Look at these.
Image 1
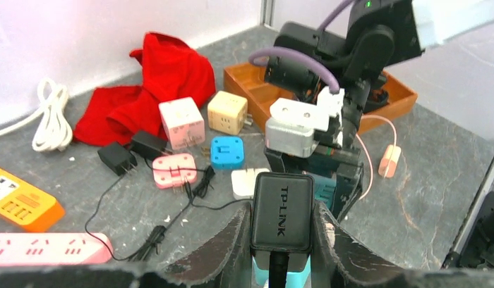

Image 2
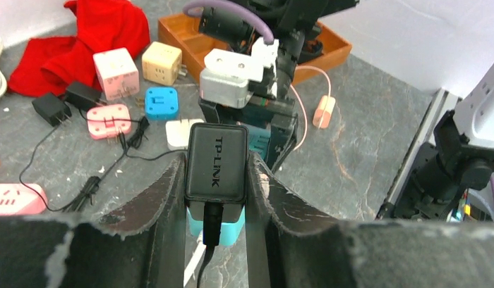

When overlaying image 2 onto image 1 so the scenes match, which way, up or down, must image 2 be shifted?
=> down
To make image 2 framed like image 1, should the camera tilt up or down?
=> up
